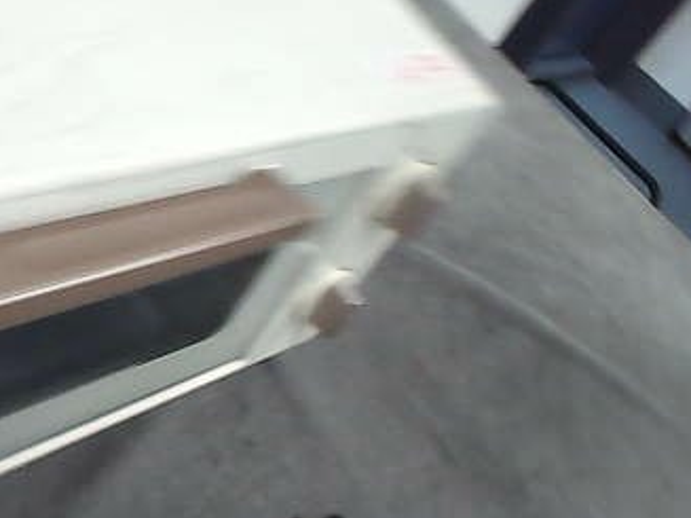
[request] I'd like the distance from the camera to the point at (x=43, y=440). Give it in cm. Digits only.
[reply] 40.4
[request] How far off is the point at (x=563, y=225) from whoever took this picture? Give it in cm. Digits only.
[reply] 87.3
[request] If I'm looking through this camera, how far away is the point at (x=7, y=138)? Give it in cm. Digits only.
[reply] 26.0
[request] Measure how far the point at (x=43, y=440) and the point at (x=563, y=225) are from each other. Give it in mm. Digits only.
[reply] 580
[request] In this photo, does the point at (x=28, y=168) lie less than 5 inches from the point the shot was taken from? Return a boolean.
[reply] false
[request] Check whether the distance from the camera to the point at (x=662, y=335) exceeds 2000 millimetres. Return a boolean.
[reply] false
